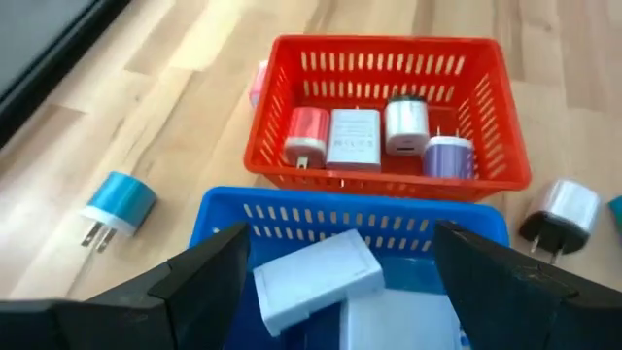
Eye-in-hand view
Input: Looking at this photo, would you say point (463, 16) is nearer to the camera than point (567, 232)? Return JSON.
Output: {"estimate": false}
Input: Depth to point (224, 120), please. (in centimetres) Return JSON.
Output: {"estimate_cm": 26.5}
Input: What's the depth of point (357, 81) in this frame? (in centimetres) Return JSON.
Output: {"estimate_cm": 24.3}
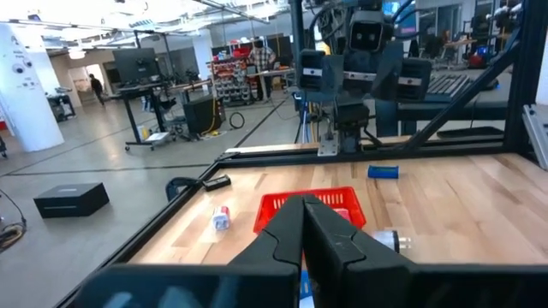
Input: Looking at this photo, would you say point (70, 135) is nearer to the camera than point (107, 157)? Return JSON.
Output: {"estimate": false}
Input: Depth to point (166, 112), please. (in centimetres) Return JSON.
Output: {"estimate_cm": 483.4}
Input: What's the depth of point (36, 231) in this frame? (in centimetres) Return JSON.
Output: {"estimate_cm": 231.5}
